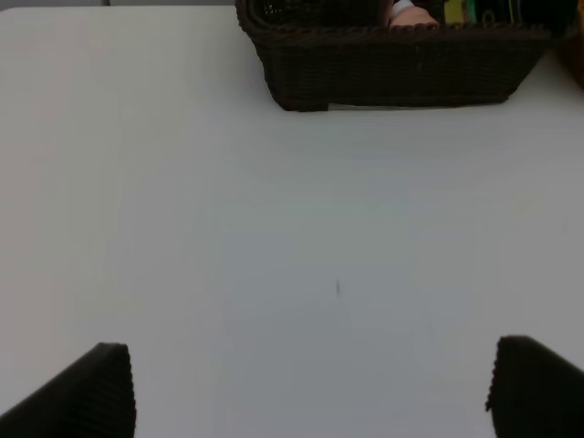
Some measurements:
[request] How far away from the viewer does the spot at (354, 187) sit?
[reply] The depth of the spot at (354, 187) is 0.493 metres.
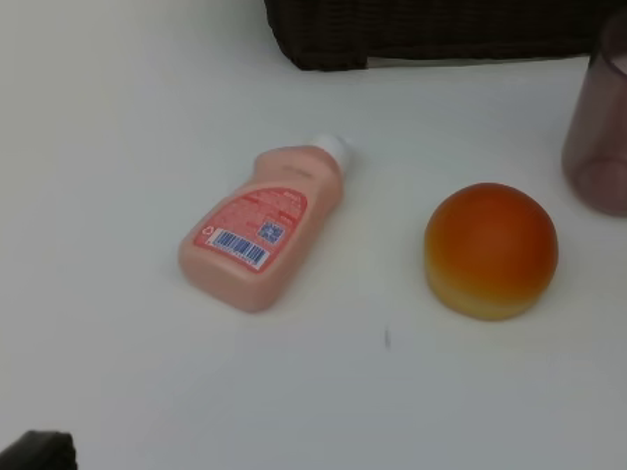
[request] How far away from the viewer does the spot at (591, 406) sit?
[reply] The depth of the spot at (591, 406) is 0.406 metres.
